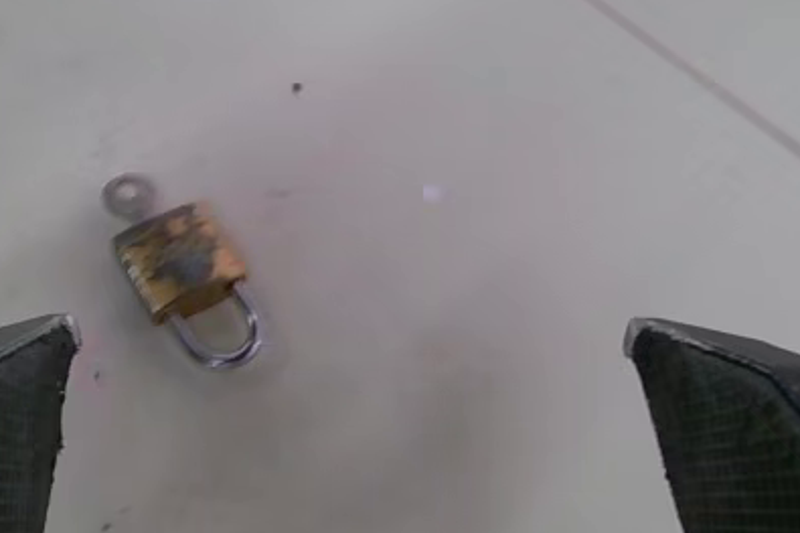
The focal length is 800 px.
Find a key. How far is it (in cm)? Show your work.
Location: (126, 193)
Opposite edges: (102, 197), (154, 197)
Size in pixels = 154 - 102 = 52 px
True size ~ 1.4 cm
Distance = focal length * true size / size in pixels = 800 * 1.4 / 52 = 21.5 cm
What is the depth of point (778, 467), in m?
0.071
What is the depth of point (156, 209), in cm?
20.7
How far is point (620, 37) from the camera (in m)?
0.266
